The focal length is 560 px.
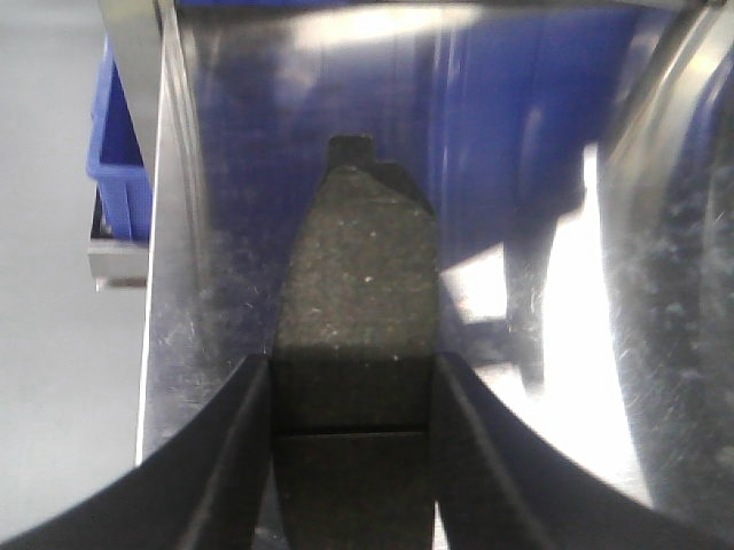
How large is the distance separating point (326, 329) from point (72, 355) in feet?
3.69

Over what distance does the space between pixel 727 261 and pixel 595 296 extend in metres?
0.11

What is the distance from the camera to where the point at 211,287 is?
353 mm

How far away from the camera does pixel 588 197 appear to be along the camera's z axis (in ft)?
1.42

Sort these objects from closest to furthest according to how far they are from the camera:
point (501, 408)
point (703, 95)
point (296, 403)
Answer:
1. point (501, 408)
2. point (296, 403)
3. point (703, 95)

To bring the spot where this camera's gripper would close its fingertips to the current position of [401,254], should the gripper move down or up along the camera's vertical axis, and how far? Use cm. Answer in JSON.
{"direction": "up", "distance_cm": 2.9}

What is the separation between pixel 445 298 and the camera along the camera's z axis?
0.36 meters

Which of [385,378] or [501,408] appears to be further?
[385,378]

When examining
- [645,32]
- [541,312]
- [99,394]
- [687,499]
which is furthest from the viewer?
[99,394]

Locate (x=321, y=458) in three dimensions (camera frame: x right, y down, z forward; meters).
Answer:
(-0.007, 0.044, 0.120)

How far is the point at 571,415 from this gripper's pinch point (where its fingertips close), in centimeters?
24.6

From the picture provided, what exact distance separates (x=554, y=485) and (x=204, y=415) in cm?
5.1

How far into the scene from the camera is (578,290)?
0.38 m

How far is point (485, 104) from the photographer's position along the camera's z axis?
49.1 cm

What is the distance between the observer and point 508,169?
443mm

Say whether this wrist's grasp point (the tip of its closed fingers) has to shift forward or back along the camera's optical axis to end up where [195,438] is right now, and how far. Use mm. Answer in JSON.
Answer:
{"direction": "back", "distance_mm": 38}

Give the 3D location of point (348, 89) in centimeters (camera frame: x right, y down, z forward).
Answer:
(-0.5, -13.7, 48.4)

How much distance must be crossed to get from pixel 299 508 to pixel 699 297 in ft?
1.17

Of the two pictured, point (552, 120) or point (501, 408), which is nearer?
point (501, 408)

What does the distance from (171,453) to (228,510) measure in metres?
0.01

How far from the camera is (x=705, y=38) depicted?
0.59m

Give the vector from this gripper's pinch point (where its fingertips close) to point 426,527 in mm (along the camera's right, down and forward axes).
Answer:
(15, 31, 4)

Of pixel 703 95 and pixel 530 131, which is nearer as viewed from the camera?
pixel 530 131

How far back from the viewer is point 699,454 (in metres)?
0.32

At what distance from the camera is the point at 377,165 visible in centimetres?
12.3

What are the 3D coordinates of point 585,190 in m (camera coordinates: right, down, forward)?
(0.177, -0.045, 0.436)

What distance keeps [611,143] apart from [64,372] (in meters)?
1.01
